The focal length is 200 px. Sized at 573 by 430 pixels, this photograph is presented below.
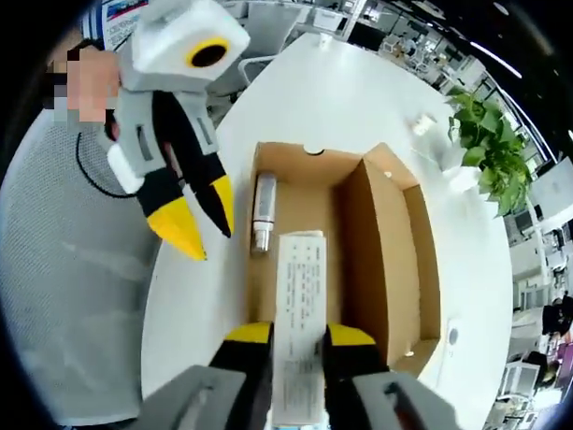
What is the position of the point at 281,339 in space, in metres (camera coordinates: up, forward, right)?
(-0.064, 0.087, -0.003)

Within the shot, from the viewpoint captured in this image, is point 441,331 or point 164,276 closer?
point 164,276

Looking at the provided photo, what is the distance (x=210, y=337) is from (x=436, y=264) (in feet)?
1.250

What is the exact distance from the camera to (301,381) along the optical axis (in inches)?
2.95

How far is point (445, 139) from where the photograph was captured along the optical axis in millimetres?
585

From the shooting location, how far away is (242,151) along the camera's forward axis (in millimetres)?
348

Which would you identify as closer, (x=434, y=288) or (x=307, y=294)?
(x=307, y=294)

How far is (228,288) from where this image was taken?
0.249 metres

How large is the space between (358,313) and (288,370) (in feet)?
0.644

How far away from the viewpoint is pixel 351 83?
56.8 centimetres

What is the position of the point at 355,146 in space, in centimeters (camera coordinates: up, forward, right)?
(15.8, 40.8, 15.3)

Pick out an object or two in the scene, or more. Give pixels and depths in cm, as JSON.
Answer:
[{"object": "shoe box", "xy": [365, 235], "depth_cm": 25.1}, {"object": "silver tube", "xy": [264, 212], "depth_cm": 27.1}, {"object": "white counter", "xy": [337, 95], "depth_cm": 49.9}, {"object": "white soft packet", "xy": [300, 329], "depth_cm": 9.0}]

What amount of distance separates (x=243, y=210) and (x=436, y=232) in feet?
1.359

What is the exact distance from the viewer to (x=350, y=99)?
1.657 feet

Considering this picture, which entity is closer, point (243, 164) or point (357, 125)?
point (243, 164)

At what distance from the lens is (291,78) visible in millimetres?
504

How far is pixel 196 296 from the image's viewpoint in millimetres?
236

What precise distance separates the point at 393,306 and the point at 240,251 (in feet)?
0.714
